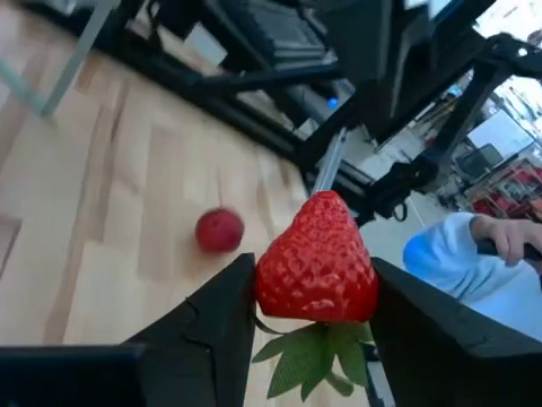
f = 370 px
**Question:** I'm curious, is the red cherry narrower than 8.4 centimetres? (yes/no)
**Answer:** Yes.

**Question:** To bring the red strawberry at x=315, y=284 to the red cherry, is the motion to the right or to the left in the image?
**Answer:** Left.

**Question:** The red strawberry at x=315, y=284 is the target. Does the red cherry need to go farther from the camera or closer to it to reach it? Answer with one word.
**Answer:** Closer.

